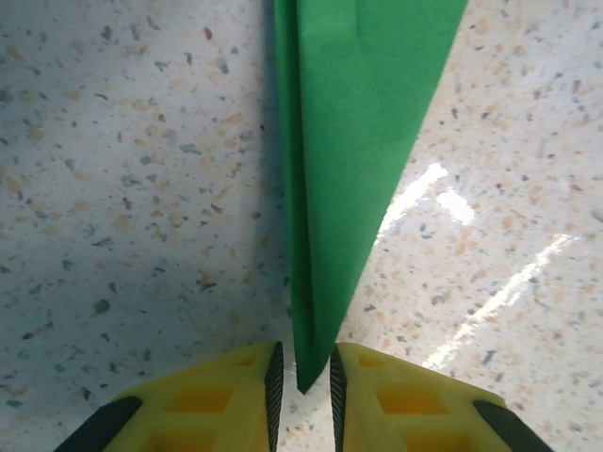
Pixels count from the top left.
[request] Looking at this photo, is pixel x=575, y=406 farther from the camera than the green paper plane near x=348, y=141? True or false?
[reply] True
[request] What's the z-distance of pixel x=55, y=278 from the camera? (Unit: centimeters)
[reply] 8.2 centimeters
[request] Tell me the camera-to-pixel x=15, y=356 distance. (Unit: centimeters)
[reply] 8.3 centimeters
